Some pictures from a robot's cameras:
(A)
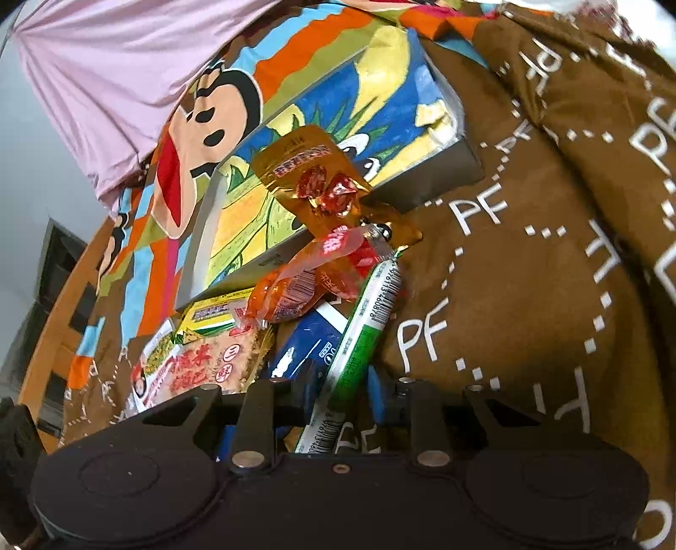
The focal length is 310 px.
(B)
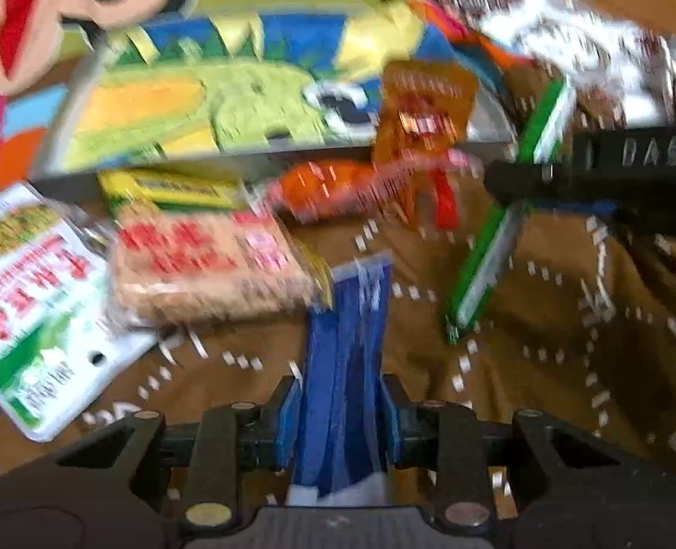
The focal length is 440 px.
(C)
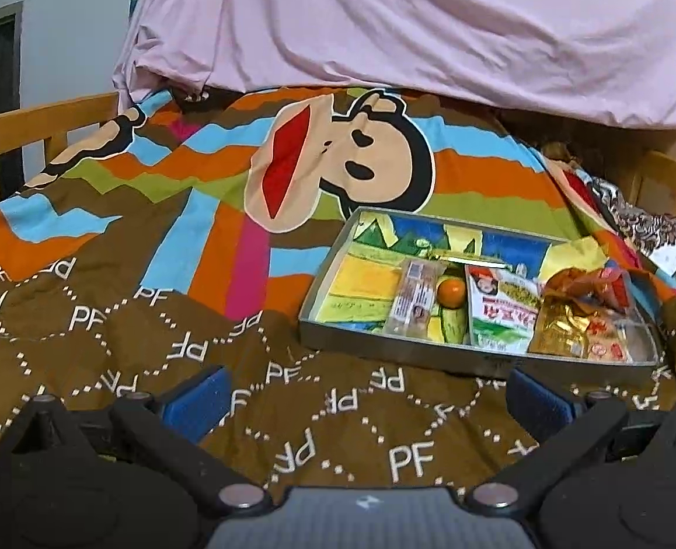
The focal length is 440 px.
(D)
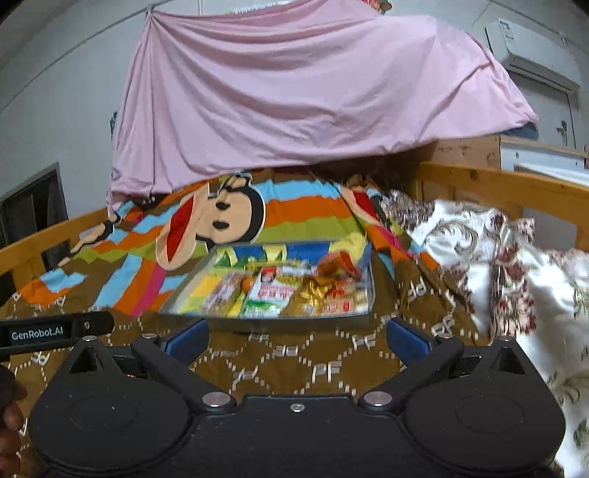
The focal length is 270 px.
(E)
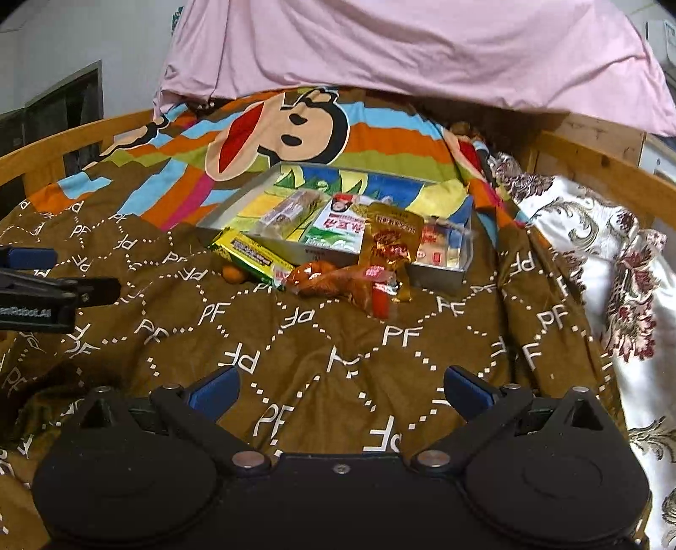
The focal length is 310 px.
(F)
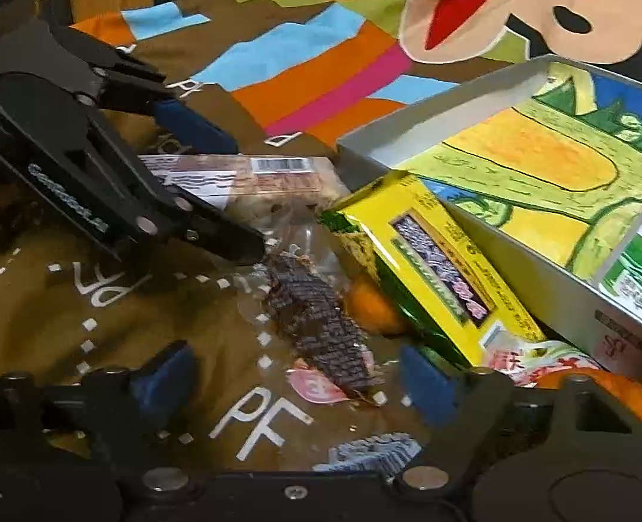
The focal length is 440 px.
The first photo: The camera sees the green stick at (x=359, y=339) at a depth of 132 millimetres.
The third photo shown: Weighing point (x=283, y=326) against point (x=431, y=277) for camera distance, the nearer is point (x=283, y=326).
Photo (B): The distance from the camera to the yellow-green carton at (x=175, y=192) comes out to 237 millimetres.
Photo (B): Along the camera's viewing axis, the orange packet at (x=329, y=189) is 240 millimetres out.
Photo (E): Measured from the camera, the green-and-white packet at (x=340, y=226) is 392 millimetres away.
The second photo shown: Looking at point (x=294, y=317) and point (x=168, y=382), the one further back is point (x=294, y=317).
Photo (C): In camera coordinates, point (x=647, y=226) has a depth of 571 millimetres.
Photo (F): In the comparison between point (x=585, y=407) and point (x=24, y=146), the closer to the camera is point (x=585, y=407).
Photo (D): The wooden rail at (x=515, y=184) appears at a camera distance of 351 millimetres.
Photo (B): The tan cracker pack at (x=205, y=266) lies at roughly 194 millimetres from the camera.
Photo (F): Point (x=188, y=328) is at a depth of 159 millimetres.
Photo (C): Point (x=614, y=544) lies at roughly 41 millimetres from the camera.
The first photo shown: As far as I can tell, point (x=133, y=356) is 359 millimetres from the camera.
